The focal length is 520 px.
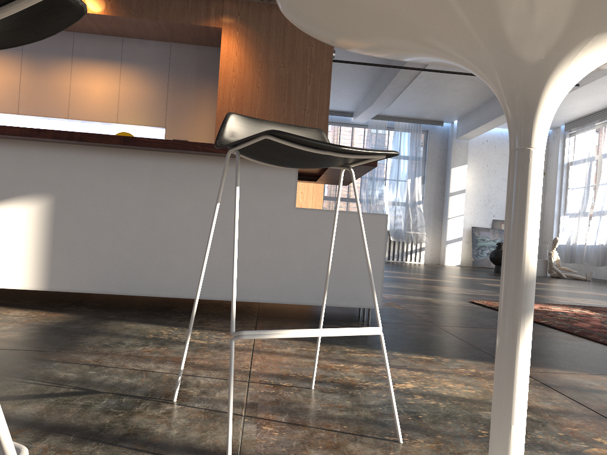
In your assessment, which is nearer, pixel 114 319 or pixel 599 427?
pixel 599 427

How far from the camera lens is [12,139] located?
9.24 ft

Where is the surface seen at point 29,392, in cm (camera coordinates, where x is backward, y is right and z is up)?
(-148, -84, -43)

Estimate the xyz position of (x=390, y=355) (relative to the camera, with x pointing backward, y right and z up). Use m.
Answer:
(-2.31, 0.28, -0.51)

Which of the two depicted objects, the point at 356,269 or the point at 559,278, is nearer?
the point at 356,269

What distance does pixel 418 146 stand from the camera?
47.5 ft

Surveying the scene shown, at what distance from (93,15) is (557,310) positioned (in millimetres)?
4971

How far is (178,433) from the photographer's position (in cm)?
126

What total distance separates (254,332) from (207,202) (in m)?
1.88

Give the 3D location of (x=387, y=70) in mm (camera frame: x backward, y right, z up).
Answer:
(-10063, 1176, 3226)

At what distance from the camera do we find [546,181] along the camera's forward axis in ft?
48.4

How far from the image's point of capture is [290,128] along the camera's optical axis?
61.7 inches

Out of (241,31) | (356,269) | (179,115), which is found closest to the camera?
(356,269)

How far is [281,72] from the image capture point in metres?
5.06

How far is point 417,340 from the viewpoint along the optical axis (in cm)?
270

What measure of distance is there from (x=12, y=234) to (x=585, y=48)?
2.94 m

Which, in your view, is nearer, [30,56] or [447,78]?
[30,56]

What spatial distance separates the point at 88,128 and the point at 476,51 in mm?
5659

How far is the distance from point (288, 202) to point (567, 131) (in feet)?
42.8

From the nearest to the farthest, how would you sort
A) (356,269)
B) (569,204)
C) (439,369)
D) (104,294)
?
(439,369), (356,269), (104,294), (569,204)

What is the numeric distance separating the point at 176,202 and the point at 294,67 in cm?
266

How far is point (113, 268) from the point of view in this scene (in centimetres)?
288

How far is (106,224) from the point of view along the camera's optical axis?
9.43 ft
